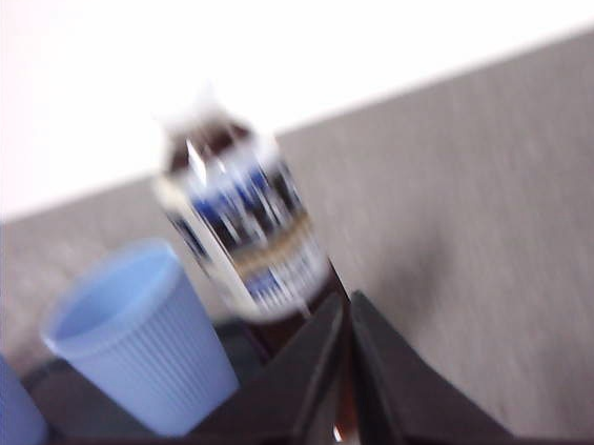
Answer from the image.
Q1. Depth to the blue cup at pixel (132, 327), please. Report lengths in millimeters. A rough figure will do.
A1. About 252 millimetres.

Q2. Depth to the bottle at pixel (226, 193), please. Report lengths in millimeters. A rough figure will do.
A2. About 202 millimetres.

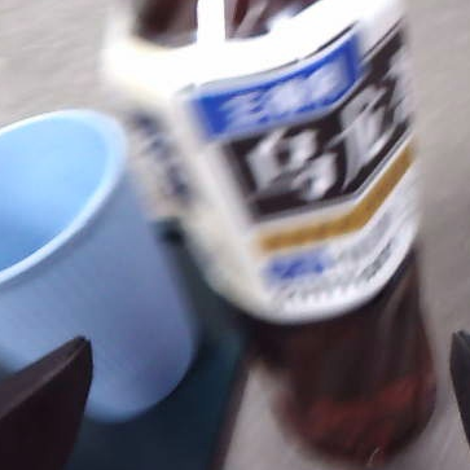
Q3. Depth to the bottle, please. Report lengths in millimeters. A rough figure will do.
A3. About 102 millimetres.

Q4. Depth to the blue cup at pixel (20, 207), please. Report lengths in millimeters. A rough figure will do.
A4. About 239 millimetres.

